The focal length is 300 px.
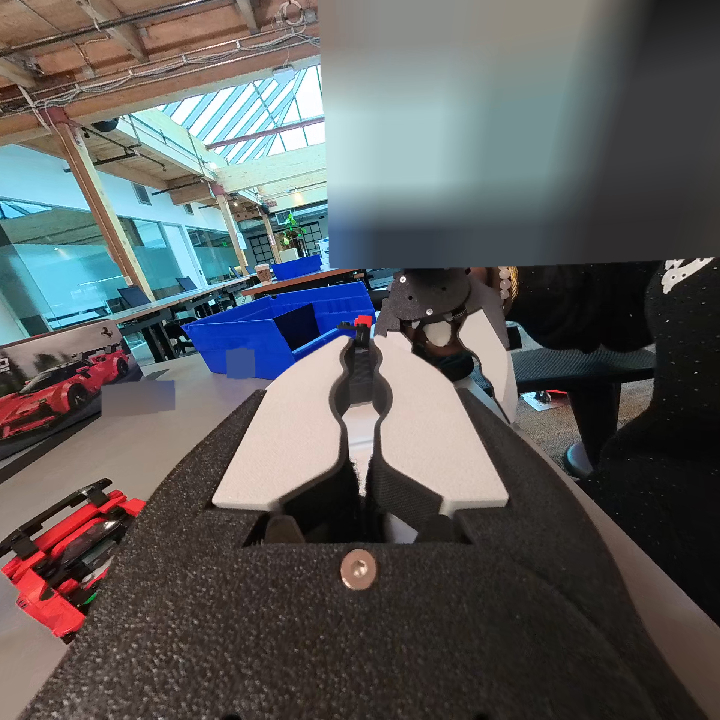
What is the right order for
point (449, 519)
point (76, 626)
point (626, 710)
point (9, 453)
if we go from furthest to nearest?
point (9, 453)
point (76, 626)
point (449, 519)
point (626, 710)

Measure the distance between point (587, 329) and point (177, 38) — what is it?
5.10 meters

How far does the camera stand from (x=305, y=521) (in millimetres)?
70

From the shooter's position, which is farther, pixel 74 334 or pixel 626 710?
pixel 74 334

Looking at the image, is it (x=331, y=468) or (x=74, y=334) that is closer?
(x=331, y=468)

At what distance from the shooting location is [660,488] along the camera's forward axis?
0.565 ft

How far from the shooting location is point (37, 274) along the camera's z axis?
167.93 inches

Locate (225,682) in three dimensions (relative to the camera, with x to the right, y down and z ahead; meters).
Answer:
(-0.017, 0.042, 0.039)

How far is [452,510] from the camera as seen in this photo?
0.06 metres

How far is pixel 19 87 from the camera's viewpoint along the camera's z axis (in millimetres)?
3326

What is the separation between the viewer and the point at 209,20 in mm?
3230

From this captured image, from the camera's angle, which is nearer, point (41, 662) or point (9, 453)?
point (41, 662)

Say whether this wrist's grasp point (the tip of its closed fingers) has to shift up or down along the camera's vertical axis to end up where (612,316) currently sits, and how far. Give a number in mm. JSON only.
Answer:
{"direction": "up", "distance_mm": 39}

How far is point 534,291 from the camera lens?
32.2 centimetres

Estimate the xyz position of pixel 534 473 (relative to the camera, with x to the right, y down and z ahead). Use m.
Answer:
(0.040, 0.026, 0.069)

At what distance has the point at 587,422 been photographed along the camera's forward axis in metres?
0.40

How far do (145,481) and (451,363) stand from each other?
1.098 feet

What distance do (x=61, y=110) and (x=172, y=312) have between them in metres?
2.75

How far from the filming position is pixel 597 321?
0.33 meters

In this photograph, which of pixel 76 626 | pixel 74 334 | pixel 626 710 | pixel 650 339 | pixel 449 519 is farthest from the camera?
pixel 74 334

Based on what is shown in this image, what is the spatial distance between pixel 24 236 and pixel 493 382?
6408 mm

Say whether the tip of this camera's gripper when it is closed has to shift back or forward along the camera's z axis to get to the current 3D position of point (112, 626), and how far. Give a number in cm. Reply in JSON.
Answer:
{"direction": "back", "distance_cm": 9.7}

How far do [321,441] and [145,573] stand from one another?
41mm

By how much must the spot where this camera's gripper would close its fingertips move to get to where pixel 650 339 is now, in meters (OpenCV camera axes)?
(0.314, -0.014, 0.182)

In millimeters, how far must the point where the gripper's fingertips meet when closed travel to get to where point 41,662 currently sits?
236

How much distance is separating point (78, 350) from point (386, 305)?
537 millimetres

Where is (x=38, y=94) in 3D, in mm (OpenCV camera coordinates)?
(-3528, -2919, 3318)
